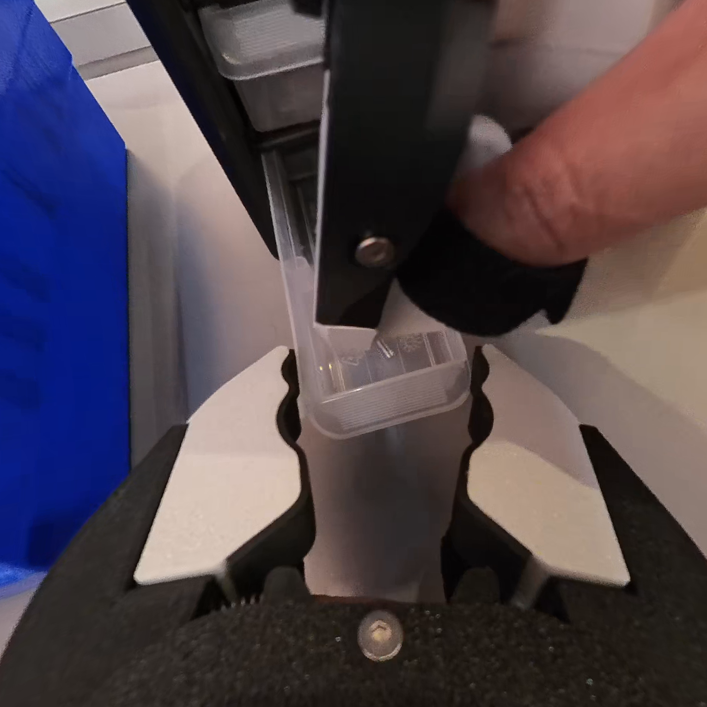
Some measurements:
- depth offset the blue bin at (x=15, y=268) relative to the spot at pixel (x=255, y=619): 10.1 centimeters
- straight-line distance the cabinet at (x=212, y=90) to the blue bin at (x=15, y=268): 9.6 centimeters
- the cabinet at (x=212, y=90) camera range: 13.3 centimeters
